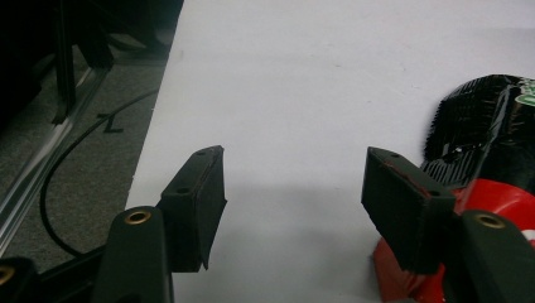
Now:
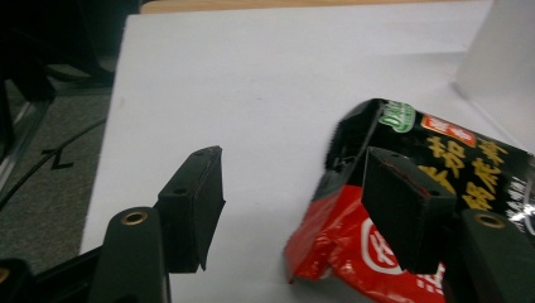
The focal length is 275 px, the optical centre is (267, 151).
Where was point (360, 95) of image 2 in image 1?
[465, 71]
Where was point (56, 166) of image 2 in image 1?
[108, 130]
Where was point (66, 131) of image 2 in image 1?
[119, 99]
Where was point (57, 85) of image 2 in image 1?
[116, 53]
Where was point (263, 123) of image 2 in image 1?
[342, 93]
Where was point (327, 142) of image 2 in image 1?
[425, 124]
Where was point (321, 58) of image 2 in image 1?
[413, 27]
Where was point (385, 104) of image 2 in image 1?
[516, 81]
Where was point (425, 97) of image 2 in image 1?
out of view
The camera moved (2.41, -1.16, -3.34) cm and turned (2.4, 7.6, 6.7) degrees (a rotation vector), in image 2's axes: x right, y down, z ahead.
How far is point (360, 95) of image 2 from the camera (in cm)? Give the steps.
In image 1: (465, 71)
Lens distortion: small
Corrected for the turn = (465, 71) rotated by (-2.4, -7.6, -6.7) degrees = (404, 71)
Shift in x = 404 - 360 = 44 px
Pixels from centre = 404 - 267 = 137 px
Depth = (focal length * move right - pixels from centre * move ahead) / shift = (275 * 2.41 - 137 * (-3.34)) / 44 = (662.75 - (-457.58)) / 44 = 1120.33 / 44 = 25.5 cm
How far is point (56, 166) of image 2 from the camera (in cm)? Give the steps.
In image 1: (108, 130)
Lens distortion: small
Corrected for the turn = (108, 130) rotated by (-2.4, -7.6, -6.7) degrees = (54, 163)
Shift in y = 163 - 166 = -3 px, too small to triangulate
Estimated depth ~ 92.2 cm
